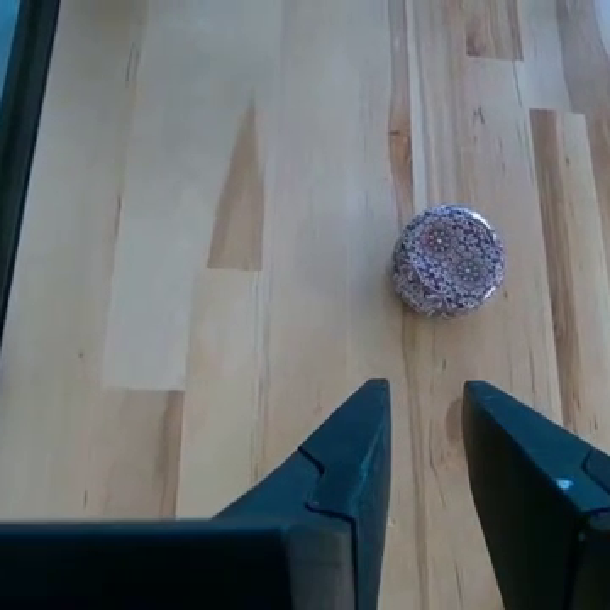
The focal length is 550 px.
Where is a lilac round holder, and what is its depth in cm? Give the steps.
Pixel: (448, 260)
Endpoints: (393, 260), (504, 260)
Size in the image = 504 - 393 = 111 px
Physical size: about 6.3 cm
Depth = focal length * physical size / size in the image = 550 * 6.3 / 111 = 31.2 cm
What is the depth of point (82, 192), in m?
0.318
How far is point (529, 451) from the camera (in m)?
0.073
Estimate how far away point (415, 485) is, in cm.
30.9
